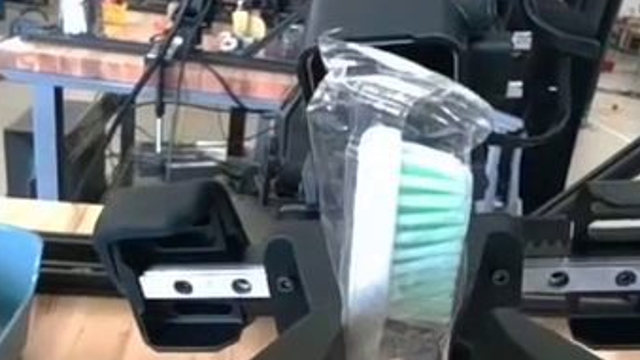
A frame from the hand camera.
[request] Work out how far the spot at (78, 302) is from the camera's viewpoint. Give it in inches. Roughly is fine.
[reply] 19
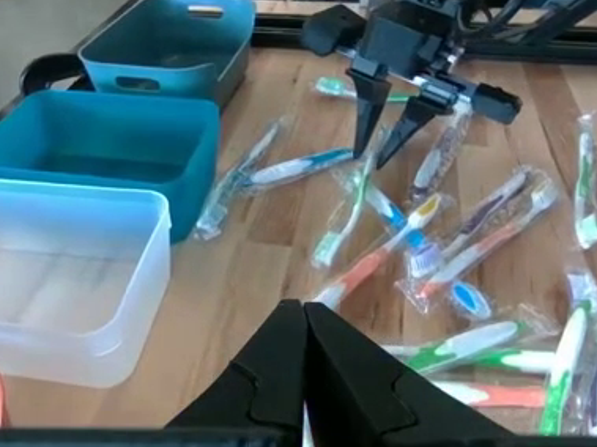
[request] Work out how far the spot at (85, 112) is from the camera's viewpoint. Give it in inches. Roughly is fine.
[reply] 19
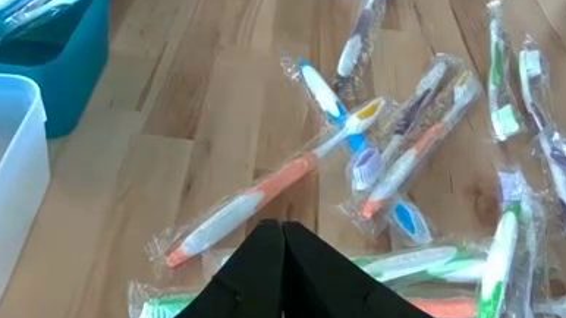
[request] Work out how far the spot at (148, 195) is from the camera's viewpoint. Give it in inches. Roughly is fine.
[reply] 12
